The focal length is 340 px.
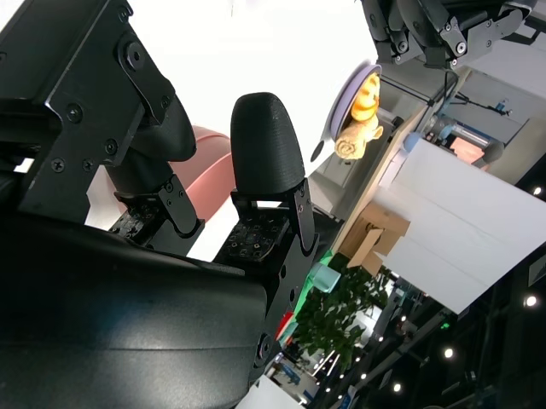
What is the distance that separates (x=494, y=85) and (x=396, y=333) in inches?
124.14

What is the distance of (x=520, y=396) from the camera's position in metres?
2.652

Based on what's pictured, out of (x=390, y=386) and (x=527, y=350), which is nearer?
(x=527, y=350)

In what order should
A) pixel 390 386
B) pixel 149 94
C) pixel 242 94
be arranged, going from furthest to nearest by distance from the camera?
1. pixel 390 386
2. pixel 242 94
3. pixel 149 94

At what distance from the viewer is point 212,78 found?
12.88 inches

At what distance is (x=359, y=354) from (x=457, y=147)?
3133 mm

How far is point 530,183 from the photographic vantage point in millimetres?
3698

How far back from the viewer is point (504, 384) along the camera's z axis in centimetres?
285.1

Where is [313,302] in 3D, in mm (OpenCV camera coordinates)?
(352, 889, 3097)

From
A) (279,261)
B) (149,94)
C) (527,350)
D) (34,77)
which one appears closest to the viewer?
(34,77)

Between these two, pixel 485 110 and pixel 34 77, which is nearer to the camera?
pixel 34 77

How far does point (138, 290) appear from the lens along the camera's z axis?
0.197ft

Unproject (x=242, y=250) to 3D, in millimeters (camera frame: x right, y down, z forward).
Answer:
(-11, 15, 119)

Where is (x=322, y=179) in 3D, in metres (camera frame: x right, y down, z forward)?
(0.301, -0.171, 2.130)

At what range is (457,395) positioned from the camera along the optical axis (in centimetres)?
334.7

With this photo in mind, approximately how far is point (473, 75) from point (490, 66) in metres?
0.427

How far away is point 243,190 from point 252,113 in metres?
0.028

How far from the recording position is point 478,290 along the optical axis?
206.1cm

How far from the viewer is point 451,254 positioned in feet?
6.755

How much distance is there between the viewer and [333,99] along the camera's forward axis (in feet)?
2.211

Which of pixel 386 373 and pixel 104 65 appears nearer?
pixel 104 65

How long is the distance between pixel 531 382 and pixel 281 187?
11.559ft
